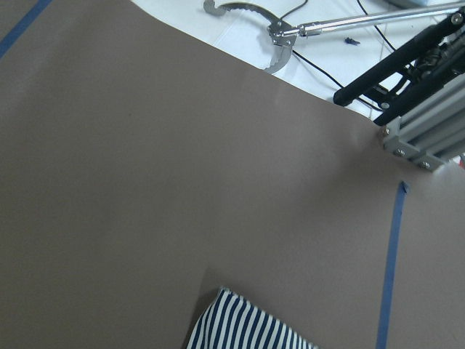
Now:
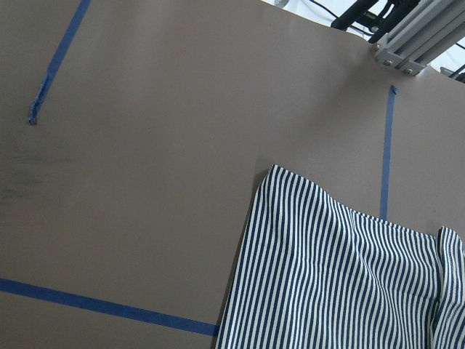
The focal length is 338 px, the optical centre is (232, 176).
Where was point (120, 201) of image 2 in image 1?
out of view
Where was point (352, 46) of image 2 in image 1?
[355, 128]
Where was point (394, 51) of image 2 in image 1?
[408, 141]
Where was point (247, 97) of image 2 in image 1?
[206, 183]
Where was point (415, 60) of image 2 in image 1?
[434, 154]
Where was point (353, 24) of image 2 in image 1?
[360, 96]
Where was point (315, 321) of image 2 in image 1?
out of view
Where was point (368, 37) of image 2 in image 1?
[377, 113]
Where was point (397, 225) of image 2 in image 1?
out of view
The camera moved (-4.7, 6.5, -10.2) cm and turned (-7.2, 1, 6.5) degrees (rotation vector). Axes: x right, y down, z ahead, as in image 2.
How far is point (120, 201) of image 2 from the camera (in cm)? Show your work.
In image 1: out of view, so can't triangulate
Depth ≈ 33.0 cm
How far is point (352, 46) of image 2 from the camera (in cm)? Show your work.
In image 1: (355, 128)
Lens distortion: small
With the camera's turn undone = (355, 128) rotated by (7.2, -1, -6.5) degrees = (343, 70)
Shift in y = 70 − 46 = 24 px
Pixels from centre = 70 − 176 = -106 px
Depth = (focal length × move down − pixels from centre × move ahead) ÷ shift = (338 × 6.5 − (-106) × (-10.2)) ÷ 24 = (2197 − 1081.2) ÷ 24 = 1115.8 ÷ 24 = 46.5 cm
